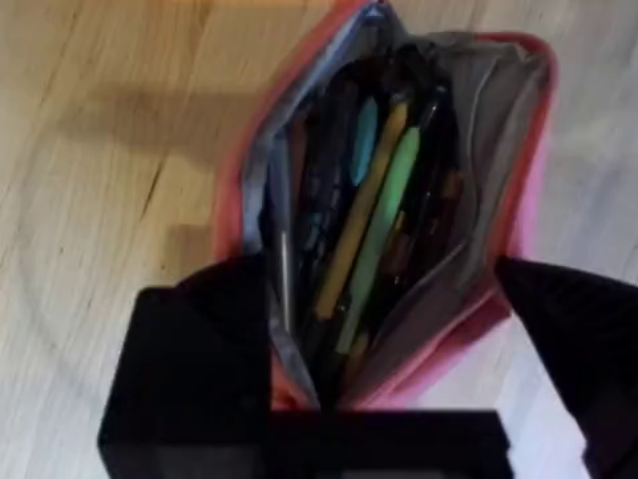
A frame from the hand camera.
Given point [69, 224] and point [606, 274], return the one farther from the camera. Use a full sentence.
Ranking point [69, 224] and point [606, 274] by depth, the farther comes out as point [606, 274].
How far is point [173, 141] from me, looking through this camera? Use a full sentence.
The camera depth at point [173, 141] is 0.251 m.
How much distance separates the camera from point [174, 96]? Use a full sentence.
By my estimate, point [174, 96] is 0.250 m from the camera.
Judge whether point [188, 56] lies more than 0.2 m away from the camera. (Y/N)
Y.
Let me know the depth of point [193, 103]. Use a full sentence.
Measured from the camera, point [193, 103] is 0.252 m away.
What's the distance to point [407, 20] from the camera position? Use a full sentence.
The camera depth at point [407, 20] is 0.268 m.
